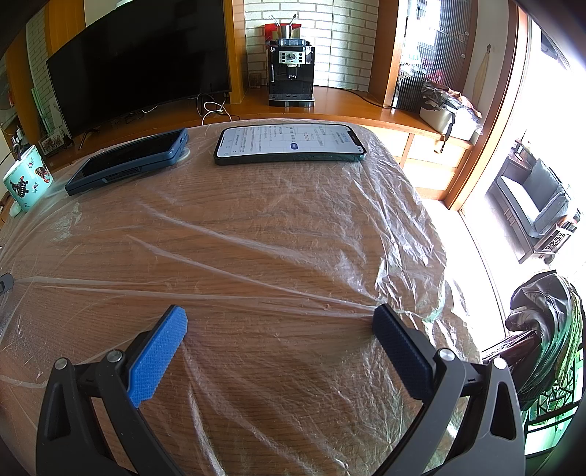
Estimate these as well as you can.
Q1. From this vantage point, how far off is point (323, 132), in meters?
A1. approx. 0.21 m

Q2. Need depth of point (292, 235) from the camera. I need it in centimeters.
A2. approx. 14 cm

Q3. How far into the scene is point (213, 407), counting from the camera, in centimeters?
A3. approx. 8 cm

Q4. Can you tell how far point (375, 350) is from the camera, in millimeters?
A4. approx. 101 mm

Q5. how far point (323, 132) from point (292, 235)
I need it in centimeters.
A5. approx. 14 cm

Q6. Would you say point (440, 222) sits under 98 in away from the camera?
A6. yes

